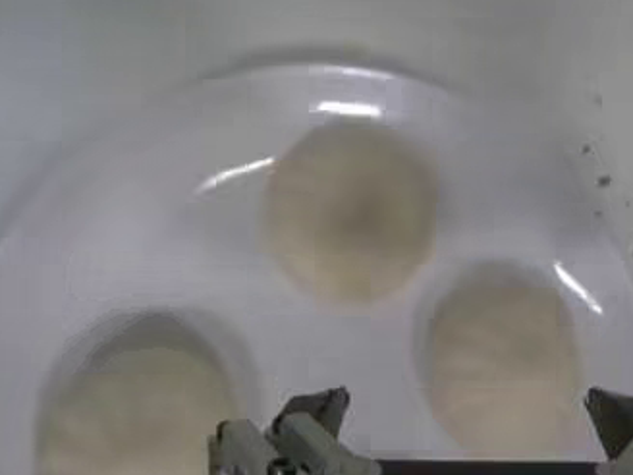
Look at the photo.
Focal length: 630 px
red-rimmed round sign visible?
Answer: no
Checking: how far is the plate at (105, 223) from my camera right now?
Answer: approx. 0.299 m
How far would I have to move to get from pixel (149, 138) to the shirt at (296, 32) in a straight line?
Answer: not found
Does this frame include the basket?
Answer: no
